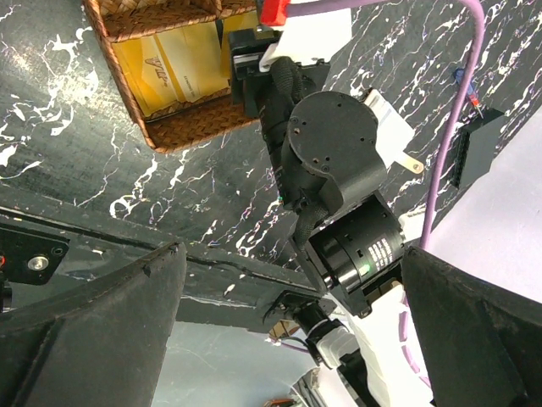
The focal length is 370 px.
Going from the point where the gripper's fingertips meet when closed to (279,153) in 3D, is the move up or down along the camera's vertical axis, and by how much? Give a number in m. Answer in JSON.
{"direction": "up", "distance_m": 0.059}

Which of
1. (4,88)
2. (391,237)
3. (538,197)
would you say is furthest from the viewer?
(538,197)

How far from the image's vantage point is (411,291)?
133mm

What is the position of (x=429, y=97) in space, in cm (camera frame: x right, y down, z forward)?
(27.9, -18.5, 62.3)

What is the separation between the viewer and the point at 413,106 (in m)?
0.615

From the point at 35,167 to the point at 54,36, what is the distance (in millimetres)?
133

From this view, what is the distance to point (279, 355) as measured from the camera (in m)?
0.880

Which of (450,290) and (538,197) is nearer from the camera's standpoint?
(450,290)

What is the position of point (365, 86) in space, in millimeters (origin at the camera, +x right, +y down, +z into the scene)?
(142, -175, 539)

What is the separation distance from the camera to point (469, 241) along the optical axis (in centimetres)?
87.4

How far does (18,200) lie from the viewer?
0.403 meters

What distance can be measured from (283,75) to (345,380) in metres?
0.370

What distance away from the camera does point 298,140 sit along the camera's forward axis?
8.72 inches

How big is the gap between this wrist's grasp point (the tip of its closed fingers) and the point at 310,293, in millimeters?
674

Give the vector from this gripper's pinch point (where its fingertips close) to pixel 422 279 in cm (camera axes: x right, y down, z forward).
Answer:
(4.3, 0.7, -2.8)

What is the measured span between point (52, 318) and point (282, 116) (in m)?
0.250

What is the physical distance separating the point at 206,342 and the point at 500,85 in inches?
30.51

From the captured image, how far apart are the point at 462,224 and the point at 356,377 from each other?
62.5cm

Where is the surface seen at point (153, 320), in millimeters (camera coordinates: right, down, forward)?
(-37, 37, 118)

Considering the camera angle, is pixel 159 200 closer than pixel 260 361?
Yes

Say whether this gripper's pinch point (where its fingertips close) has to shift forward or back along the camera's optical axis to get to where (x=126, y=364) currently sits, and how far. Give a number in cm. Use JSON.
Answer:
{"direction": "back", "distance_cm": 4.8}

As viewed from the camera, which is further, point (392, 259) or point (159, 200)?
point (159, 200)

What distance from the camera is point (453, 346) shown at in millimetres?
96

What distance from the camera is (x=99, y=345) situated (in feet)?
0.287

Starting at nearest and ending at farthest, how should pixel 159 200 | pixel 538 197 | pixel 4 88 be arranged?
pixel 4 88
pixel 159 200
pixel 538 197

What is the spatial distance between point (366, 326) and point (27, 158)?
367 mm

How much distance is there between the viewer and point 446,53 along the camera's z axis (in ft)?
1.912
